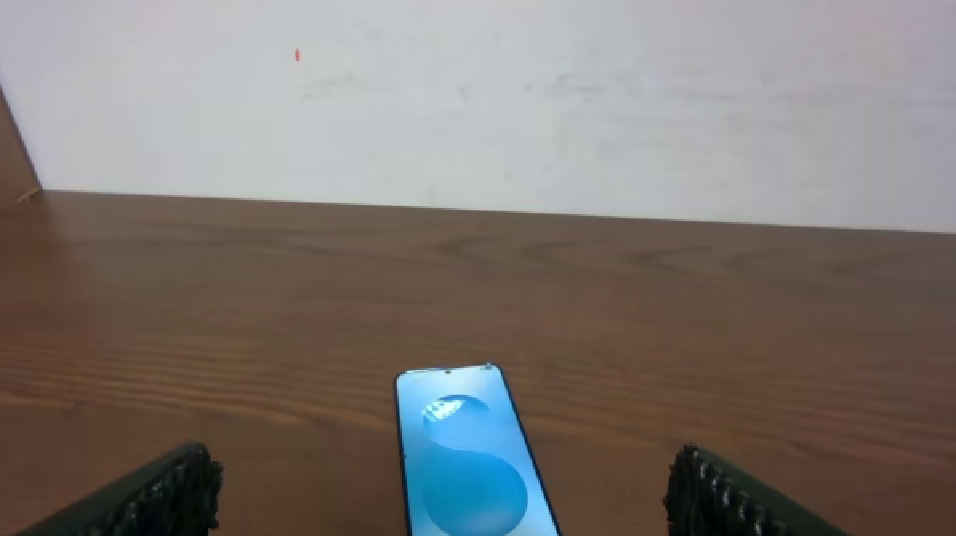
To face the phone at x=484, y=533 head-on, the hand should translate 1.9 centimetres to the right and 14.9 centimetres down.
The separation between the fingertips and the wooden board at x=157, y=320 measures 39.5 centimetres.
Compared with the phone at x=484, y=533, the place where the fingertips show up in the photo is higher.
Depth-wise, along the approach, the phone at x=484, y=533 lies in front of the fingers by 10.6 centimetres.
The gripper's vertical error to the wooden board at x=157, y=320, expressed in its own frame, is 13.4 centimetres down.
